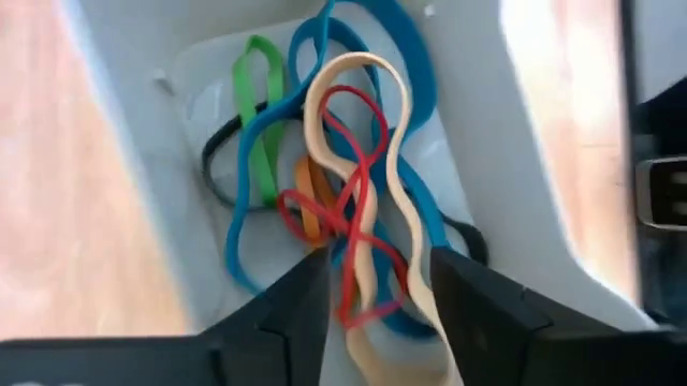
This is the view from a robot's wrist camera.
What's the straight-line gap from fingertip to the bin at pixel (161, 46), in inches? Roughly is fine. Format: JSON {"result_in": 5}
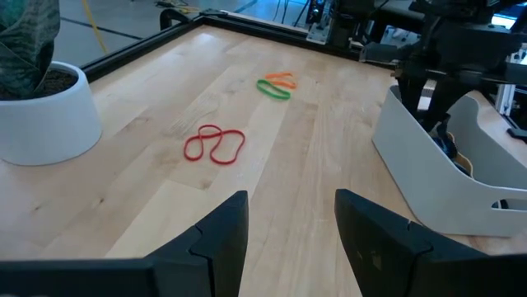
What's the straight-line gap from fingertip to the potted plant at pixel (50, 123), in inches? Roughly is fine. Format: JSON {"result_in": 10}
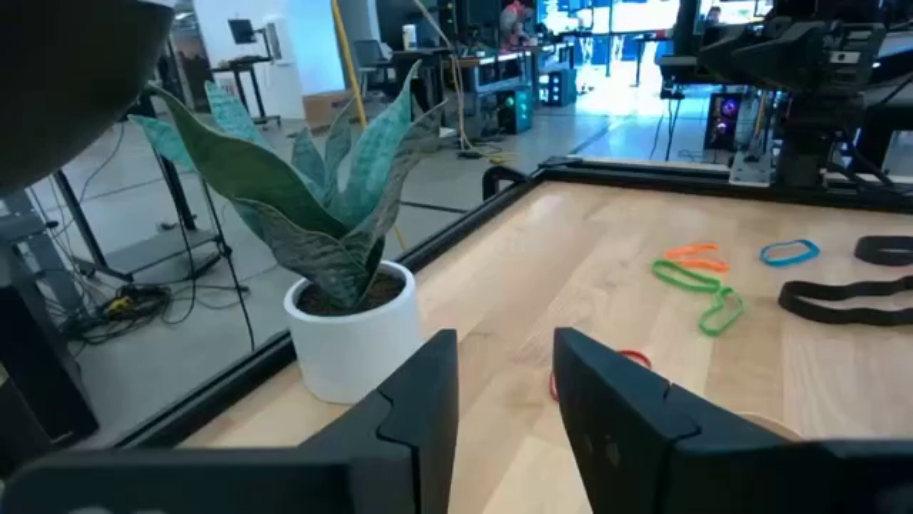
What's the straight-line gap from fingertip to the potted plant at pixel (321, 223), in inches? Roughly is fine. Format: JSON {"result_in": 8}
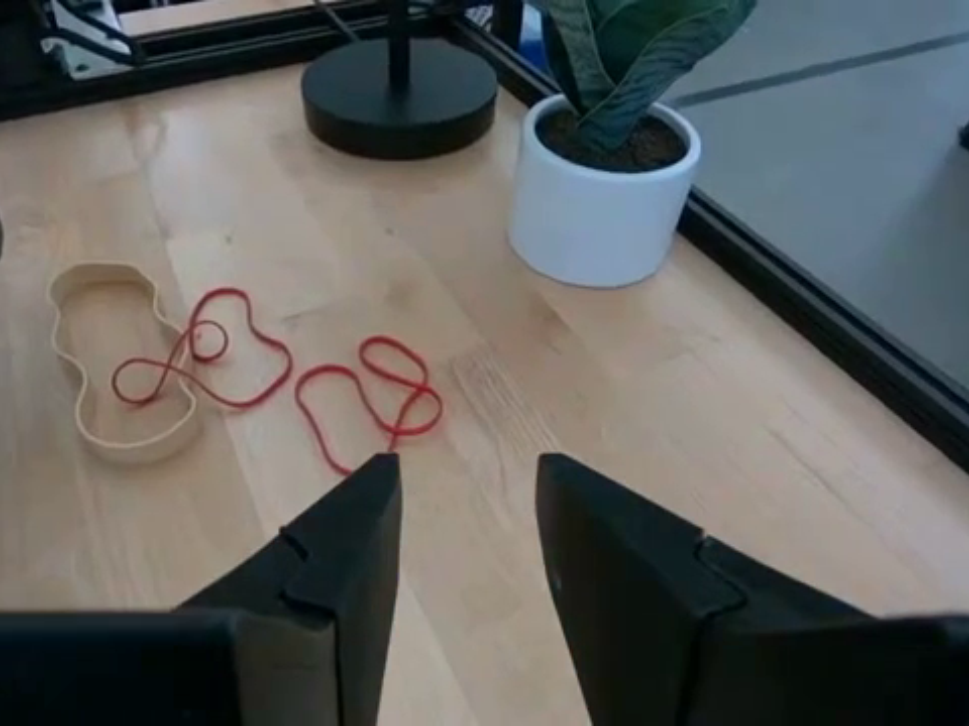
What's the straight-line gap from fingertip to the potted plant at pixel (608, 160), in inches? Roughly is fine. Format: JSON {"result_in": 12}
